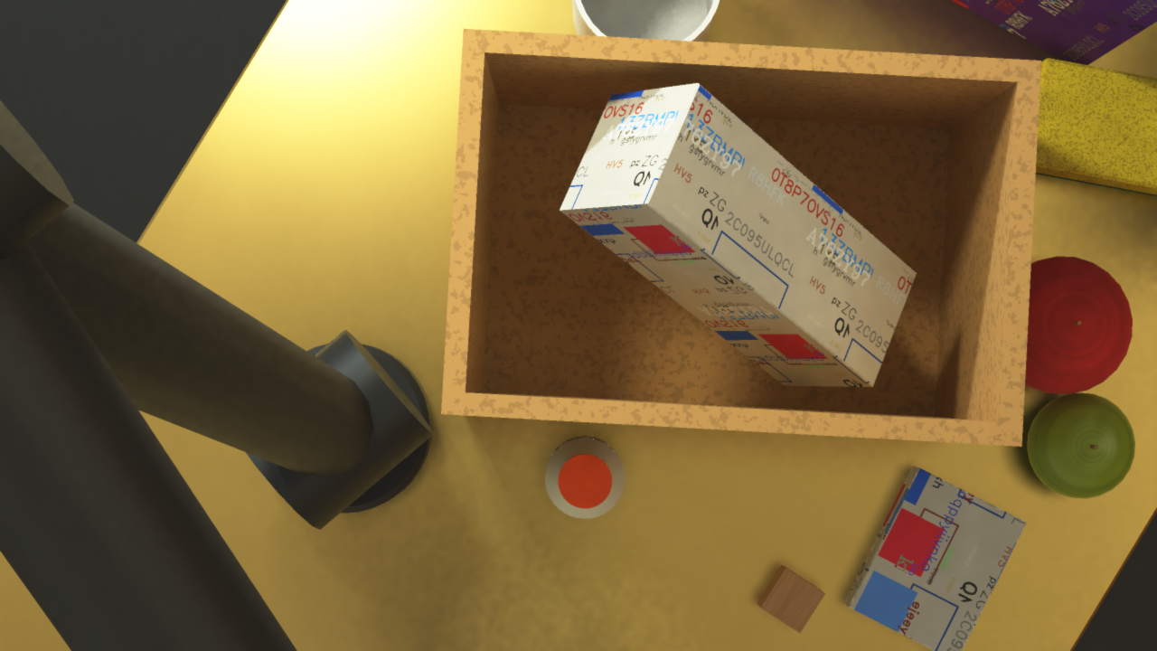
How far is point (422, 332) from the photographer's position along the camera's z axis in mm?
1407

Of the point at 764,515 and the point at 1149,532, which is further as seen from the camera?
the point at 1149,532

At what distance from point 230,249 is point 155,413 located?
1.451 ft

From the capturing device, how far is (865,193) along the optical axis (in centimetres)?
140.7

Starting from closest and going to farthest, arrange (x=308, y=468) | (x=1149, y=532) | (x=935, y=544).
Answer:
(x=308, y=468) < (x=935, y=544) < (x=1149, y=532)

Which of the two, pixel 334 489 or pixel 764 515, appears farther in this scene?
pixel 764 515

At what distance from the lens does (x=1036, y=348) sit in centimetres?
133.8

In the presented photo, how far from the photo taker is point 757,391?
4.605 ft

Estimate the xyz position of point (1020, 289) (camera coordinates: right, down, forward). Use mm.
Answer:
(229, -18, 1188)

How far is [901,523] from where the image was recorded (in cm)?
137.6

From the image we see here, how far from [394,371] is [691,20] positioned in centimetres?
28.1

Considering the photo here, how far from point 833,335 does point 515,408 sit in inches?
7.13

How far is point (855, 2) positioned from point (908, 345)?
214 mm

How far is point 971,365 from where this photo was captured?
128.3 centimetres

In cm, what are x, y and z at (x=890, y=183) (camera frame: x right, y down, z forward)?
(19.1, -8.7, 140.7)

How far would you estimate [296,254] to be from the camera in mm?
1409

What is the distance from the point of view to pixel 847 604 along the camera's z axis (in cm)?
138.5
